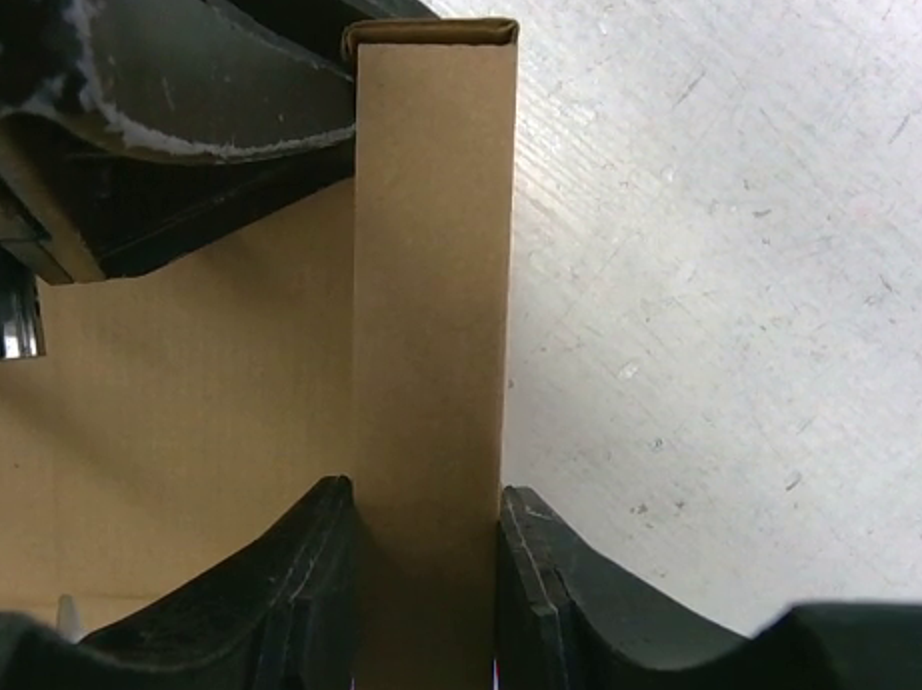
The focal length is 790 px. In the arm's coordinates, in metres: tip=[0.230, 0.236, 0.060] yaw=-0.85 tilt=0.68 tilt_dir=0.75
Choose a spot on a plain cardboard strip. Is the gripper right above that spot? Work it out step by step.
Plain cardboard strip: at (435, 103)
Spot straight below the gripper: (412, 468)
Offset right in the image ≈ 0.003 m
Offset up in the image ≈ 0.063 m
Image right, in the arm's axes = (cos(yaw), sin(yaw)) = (cos(-0.85), sin(-0.85)) = (0.660, -0.751)
Image up, in the arm's axes = (-sin(yaw), cos(yaw)) = (0.751, 0.660)
Move = offset right * image right + offset up * image up = 0.003 * (0.660, -0.751) + 0.063 * (0.751, 0.660) = (0.049, 0.039) m
Target = tip + move = (0.230, 0.236) + (0.049, 0.039) = (0.279, 0.275) m
Distance to move = sqrt(0.049^2 + 0.039^2) = 0.063 m
Lined up (within 0.02 m)? 0.063 >= 0.02, so no
